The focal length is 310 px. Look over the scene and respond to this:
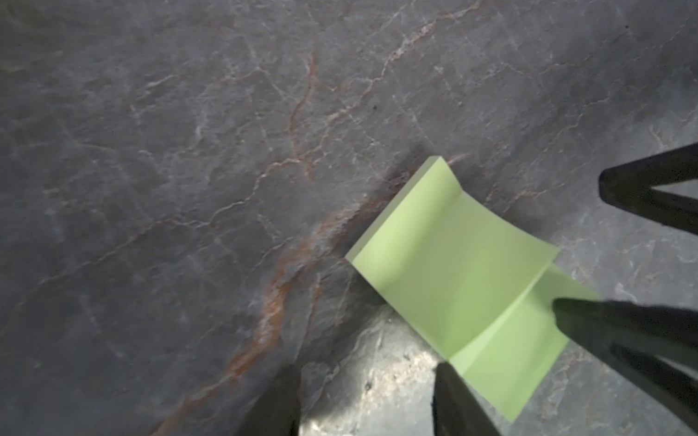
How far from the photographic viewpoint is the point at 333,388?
11.7cm

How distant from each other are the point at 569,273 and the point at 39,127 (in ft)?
0.693

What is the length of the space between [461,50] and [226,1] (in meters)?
0.096

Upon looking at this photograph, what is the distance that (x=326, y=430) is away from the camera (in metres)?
0.117

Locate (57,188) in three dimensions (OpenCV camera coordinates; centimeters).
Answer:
(-8.7, -0.8, 9.6)

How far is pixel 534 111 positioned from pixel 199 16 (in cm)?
14.6

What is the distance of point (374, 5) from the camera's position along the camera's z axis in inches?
4.87

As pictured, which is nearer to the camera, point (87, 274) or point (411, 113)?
point (87, 274)

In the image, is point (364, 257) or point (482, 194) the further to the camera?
point (482, 194)

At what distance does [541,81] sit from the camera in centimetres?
14.6

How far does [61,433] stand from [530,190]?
7.43 inches

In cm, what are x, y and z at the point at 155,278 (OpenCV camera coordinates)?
(-6.1, 1.8, 10.3)

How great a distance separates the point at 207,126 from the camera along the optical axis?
0.351 ft

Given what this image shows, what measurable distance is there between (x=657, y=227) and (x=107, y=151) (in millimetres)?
256

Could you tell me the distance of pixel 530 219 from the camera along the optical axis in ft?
0.469

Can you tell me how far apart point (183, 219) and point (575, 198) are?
172mm

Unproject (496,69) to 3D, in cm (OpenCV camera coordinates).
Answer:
(6.8, -6.4, 13.9)

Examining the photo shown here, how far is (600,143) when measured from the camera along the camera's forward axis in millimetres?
156

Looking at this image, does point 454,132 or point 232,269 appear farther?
point 454,132

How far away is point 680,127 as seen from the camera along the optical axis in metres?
0.174

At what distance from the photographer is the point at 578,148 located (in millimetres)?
152
